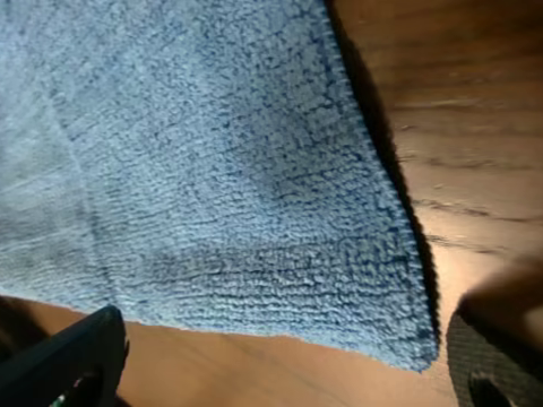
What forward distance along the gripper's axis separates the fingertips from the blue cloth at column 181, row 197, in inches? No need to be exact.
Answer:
2in
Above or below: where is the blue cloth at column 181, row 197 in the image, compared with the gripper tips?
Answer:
Above
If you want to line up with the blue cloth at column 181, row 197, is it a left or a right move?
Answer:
Left
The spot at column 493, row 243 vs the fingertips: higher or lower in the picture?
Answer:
Higher
